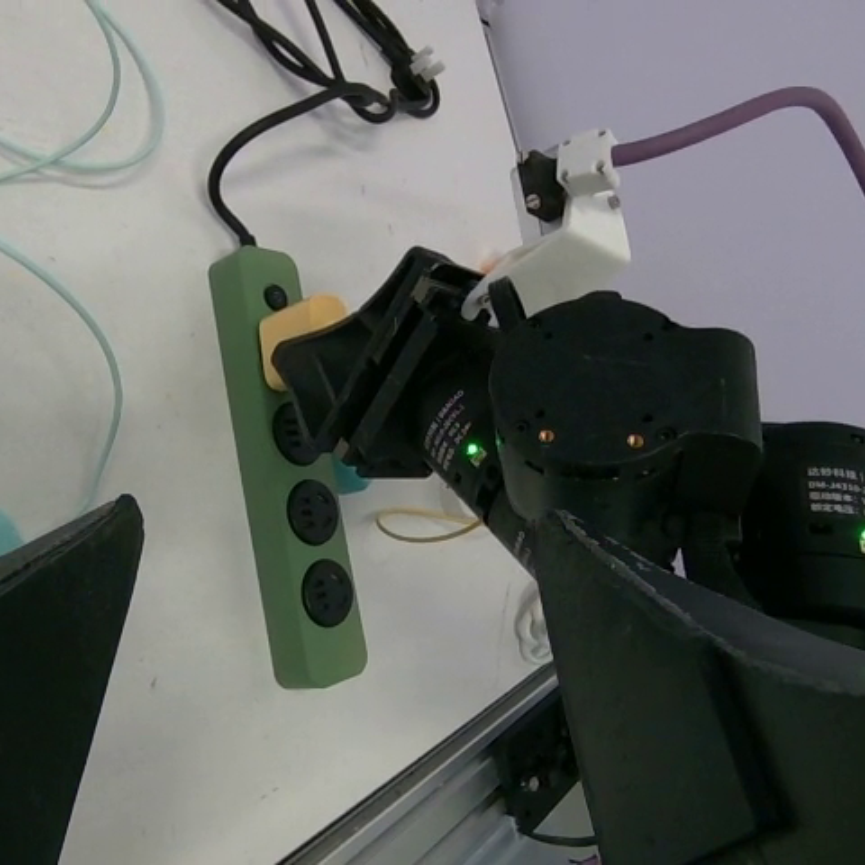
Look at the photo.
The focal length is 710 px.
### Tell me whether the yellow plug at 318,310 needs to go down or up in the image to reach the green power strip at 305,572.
down

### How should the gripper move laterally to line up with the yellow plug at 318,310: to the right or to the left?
left

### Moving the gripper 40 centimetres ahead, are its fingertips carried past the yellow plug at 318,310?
yes

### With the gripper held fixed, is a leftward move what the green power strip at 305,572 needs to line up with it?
no

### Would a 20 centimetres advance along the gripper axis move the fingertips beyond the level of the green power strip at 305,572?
yes

